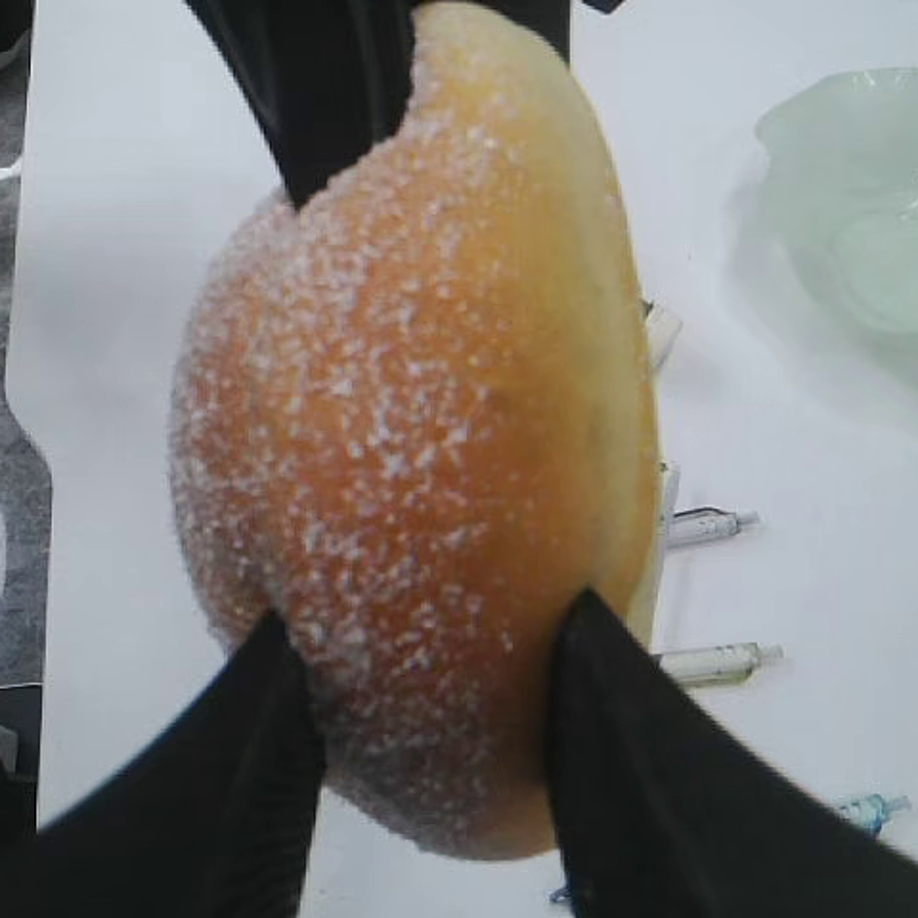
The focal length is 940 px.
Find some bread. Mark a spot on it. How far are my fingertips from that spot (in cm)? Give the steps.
Where the fingertips would meet: at (431, 621), depth ~ 12.1 cm
Bread: at (417, 440), depth ~ 9.6 cm
Forward = object depth - fingertip depth = 9.6 - 12.1 = -2.5 cm
Right of the fingertips ~ -0.1 cm
Down from the fingertips ~ -2.4 cm
Distance = sqrt(forward**2 + right**2 + down**2) = sqrt((-2.5)**2 + (-0.1)**2 + (-2.4)**2) = 3.5 cm
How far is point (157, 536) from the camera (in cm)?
42.5
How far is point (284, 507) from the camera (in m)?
0.097
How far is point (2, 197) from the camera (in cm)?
157.4
